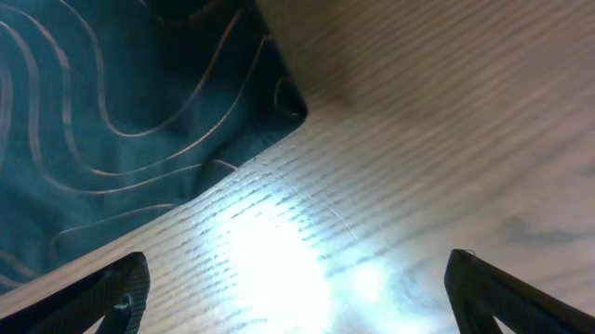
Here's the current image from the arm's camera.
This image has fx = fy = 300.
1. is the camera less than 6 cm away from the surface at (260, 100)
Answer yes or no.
No
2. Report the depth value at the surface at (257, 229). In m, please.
0.161
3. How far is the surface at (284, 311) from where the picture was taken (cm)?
17.7
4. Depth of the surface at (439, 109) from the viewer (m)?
0.150
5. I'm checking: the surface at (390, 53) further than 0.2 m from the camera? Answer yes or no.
No
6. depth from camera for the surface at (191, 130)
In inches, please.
5.7
